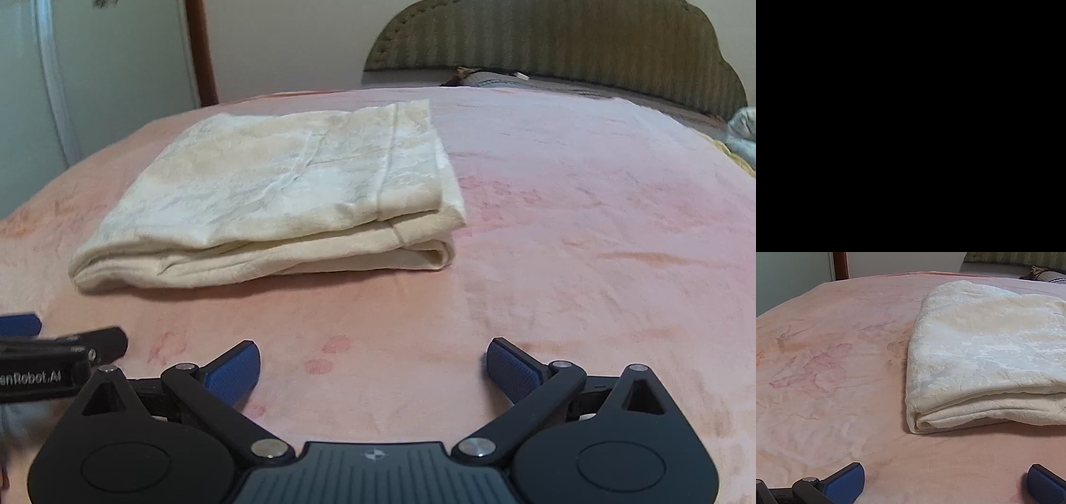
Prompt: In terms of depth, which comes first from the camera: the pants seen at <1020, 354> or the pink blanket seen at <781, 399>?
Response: The pants.

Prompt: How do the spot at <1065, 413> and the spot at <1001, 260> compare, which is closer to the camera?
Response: The spot at <1065, 413>.

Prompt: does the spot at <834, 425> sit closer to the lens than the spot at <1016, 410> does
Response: Nope.

